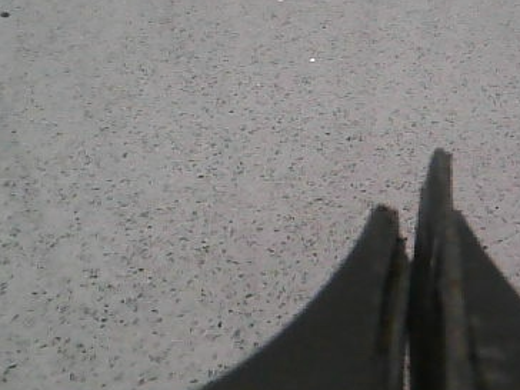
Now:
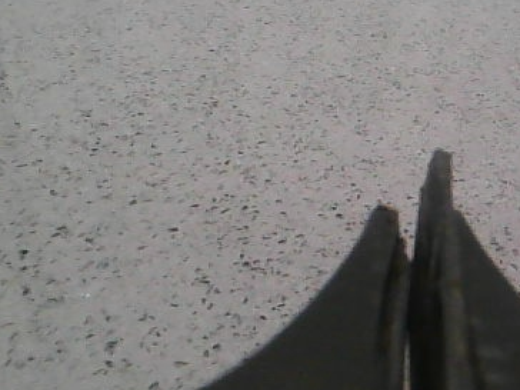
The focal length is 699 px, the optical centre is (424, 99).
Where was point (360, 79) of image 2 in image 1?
[335, 198]
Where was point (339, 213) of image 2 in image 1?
hidden
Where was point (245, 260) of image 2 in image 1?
out of view
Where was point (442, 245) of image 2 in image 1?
on the gripper
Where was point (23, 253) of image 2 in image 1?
out of view
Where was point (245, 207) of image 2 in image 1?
hidden
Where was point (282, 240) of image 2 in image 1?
out of view
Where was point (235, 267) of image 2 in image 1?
out of view
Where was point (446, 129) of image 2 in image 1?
hidden
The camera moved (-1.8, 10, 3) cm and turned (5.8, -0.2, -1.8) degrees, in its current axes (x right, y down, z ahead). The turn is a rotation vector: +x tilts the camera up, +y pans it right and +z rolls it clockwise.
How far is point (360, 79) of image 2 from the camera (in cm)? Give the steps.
Match in image 1: (335, 198)
Lens distortion: small
With the camera's turn undone = (335, 198) rotated by (-5.8, 0.2, 1.8) degrees = (332, 269)
Disparity in y = 269 - 79 = 190 px
Pixels from centre = 269 - 99 = 170 px
Depth = (focal length * move down - pixels from centre * move ahead) / disparity = (699 * 10 - 170 * 3) / 190 = (6990 - 510) / 190 = 6480 / 190 = 34.1 cm
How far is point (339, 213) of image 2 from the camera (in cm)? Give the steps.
Match in image 1: hidden, so can't triangulate
Estimated depth: about 24.6 cm
